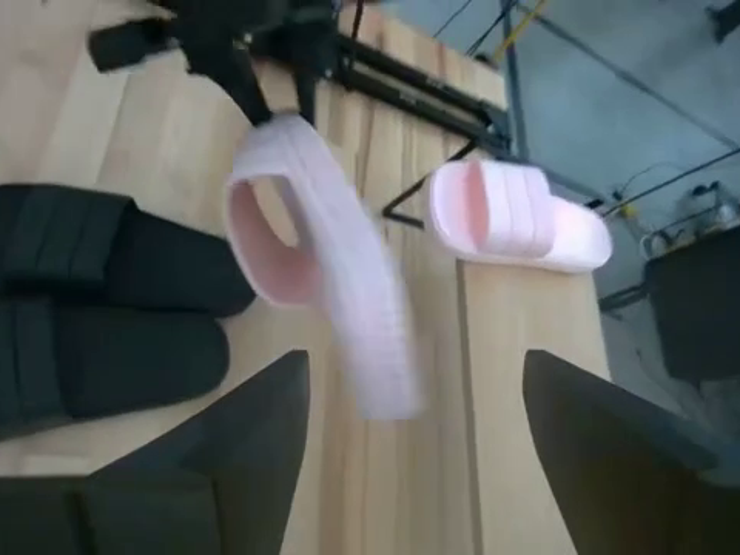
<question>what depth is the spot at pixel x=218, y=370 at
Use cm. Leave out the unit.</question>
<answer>44</answer>
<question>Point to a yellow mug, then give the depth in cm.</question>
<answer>Not in view.</answer>
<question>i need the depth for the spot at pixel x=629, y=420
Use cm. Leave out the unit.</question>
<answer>7</answer>
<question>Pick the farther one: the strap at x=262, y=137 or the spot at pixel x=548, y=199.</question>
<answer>spot at pixel x=548, y=199</answer>
